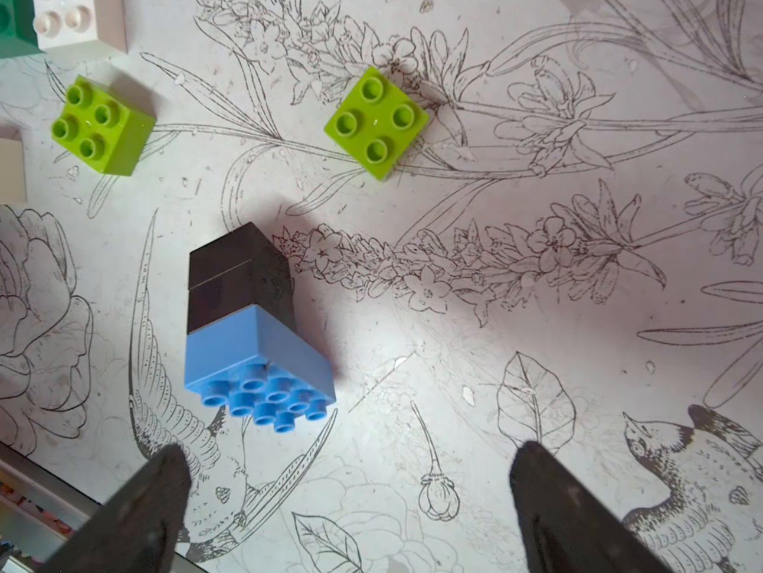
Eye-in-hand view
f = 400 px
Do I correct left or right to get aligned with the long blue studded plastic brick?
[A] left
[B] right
A
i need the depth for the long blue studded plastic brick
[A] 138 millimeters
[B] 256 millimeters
A
